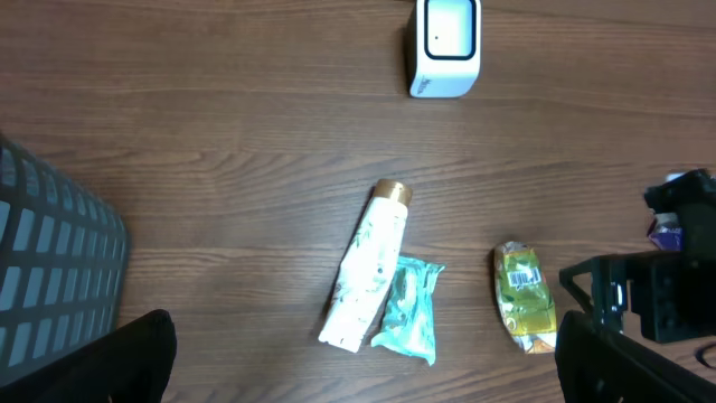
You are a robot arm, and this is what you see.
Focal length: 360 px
Operator: How far past the fingertips, in the pointing direction, is the green tea packet at x=406, y=336?
(A) 242 millimetres
(B) 1078 millimetres
(C) 510 millimetres
(D) 114 millimetres
Robot: A
Operator: Left or right of the claw is the barcode at x=528, y=278?
(A) left
(B) right
Robot: B
Operator: Looking at the image, is the green tea packet at x=406, y=336 situated on the gripper's left or right?
(A) right
(B) left
Robot: A
Operator: What advance is still needed to bring the fingertips level with the barcode at x=528, y=278?
(A) 585 millimetres
(B) 283 millimetres
Robot: B
